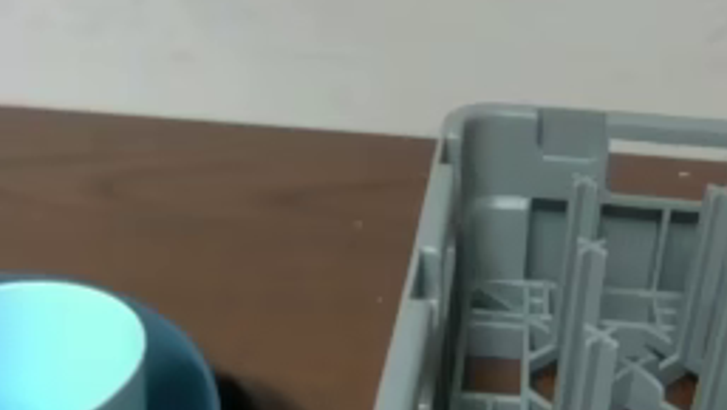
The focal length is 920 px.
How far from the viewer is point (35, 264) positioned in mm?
477

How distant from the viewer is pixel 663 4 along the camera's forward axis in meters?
0.56

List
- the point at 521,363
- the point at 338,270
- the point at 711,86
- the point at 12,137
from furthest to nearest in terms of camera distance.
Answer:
the point at 12,137, the point at 711,86, the point at 338,270, the point at 521,363

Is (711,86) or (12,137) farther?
(12,137)

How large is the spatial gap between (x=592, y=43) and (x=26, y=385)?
411 mm

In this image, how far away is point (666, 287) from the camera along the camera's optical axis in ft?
1.36

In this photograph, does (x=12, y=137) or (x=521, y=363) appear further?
(x=12, y=137)

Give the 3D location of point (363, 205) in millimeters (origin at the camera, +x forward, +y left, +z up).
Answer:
(537, -2, -1)

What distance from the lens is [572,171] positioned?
40.1 centimetres

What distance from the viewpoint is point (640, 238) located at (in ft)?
1.34

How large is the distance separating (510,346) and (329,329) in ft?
0.28

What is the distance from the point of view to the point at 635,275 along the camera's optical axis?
414 mm

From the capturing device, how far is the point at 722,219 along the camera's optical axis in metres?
0.38

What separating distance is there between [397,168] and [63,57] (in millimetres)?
241

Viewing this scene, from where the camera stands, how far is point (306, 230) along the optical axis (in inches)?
20.01

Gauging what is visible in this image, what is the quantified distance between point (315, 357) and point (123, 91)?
315 mm

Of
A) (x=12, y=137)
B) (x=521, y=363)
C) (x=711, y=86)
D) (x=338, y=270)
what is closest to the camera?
(x=521, y=363)

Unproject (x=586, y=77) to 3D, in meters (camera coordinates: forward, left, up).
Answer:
(0.587, -0.145, 0.082)

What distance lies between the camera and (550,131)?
1.296 ft

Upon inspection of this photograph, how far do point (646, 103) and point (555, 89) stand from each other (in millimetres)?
60

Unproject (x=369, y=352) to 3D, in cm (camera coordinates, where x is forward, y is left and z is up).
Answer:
(40.7, -0.4, -6.6)

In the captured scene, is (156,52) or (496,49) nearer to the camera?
(496,49)
